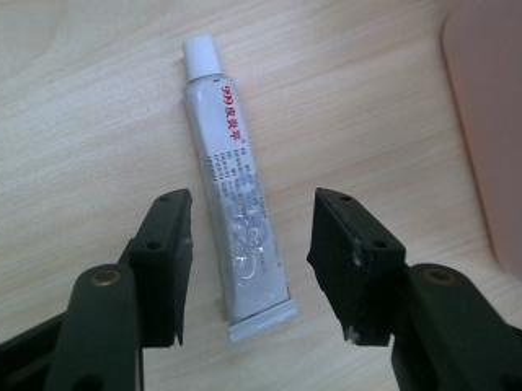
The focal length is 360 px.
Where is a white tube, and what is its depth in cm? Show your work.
Pixel: (235, 204)
Edges: (208, 37), (264, 328)
Size in the image = √((264 − 208)² + (328 − 37)²) = 296 px
Actual size ≈ 12.6 cm
Depth = focal length × actual size ÷ size in the image = 360 × 12.6 ÷ 296 = 15.3 cm
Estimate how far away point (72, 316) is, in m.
0.059
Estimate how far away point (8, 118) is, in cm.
14.6
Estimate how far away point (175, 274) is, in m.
0.077
